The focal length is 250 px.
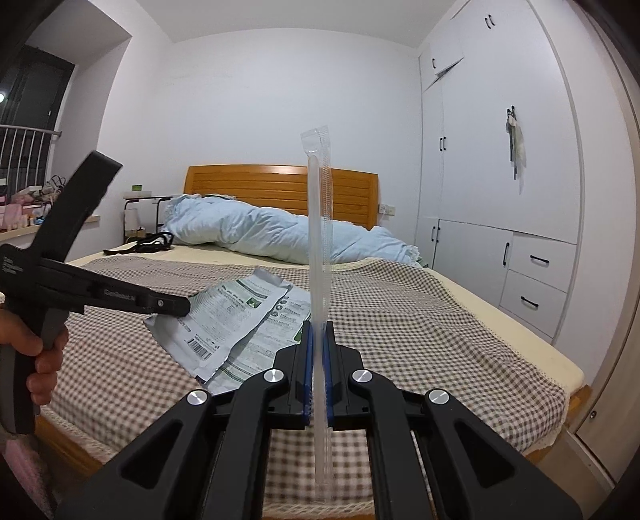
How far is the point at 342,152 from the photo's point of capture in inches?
80.72

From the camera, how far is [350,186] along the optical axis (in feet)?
6.755

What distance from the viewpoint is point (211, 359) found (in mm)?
184

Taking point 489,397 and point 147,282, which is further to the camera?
point 147,282

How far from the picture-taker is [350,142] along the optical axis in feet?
6.668

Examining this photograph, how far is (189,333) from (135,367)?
19.5cm

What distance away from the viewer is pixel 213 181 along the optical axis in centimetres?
198.4

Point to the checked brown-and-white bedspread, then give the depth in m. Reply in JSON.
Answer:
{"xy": [420, 320], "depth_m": 0.524}

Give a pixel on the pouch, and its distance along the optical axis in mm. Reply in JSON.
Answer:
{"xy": [236, 324], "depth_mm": 231}

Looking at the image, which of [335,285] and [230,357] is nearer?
[230,357]

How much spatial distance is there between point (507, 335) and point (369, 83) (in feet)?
7.983

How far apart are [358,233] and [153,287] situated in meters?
0.846

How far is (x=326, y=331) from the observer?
107mm

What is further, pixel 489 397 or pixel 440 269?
pixel 440 269

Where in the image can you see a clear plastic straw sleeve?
(318, 224)

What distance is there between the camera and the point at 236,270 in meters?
0.867

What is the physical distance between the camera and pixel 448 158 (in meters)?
1.586

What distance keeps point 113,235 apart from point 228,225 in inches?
54.65

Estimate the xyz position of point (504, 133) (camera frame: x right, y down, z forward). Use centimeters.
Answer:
(102.5, -72.6, 92.1)

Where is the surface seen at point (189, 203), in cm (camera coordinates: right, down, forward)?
(-83.7, -40.4, 141.6)
